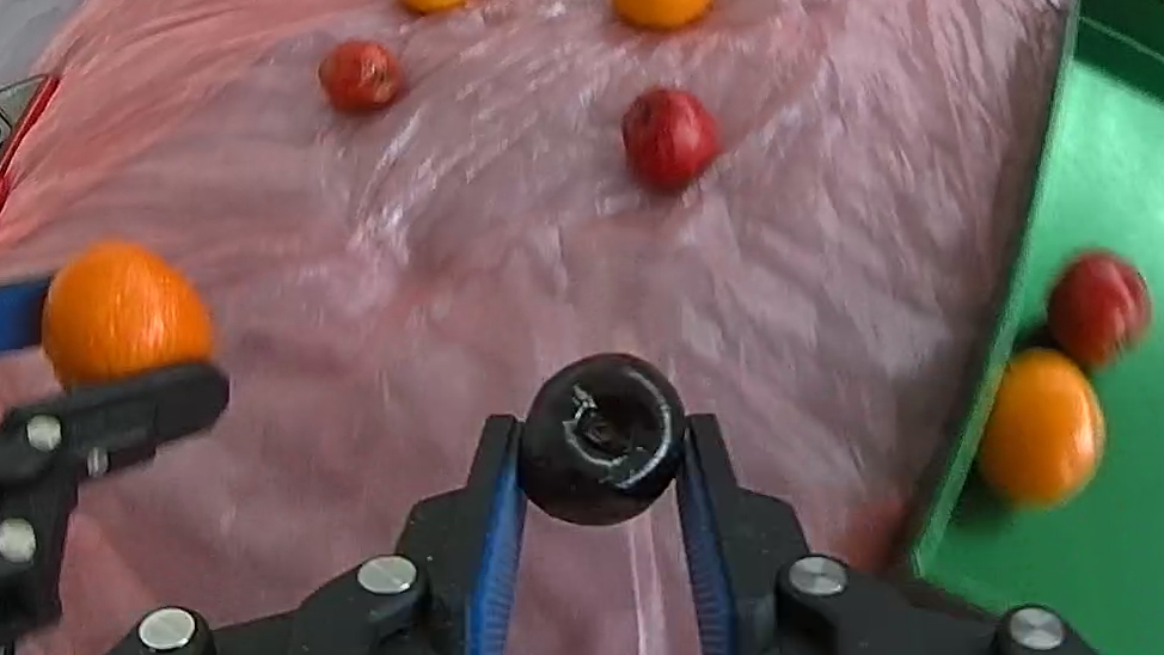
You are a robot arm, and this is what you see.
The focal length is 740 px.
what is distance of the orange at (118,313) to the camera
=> About 5.2 inches
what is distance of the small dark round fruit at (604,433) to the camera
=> About 4.2 inches
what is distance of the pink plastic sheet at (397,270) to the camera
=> About 9.2 inches
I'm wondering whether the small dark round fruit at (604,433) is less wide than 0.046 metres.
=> Yes
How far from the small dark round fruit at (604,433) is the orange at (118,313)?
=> About 4.2 inches
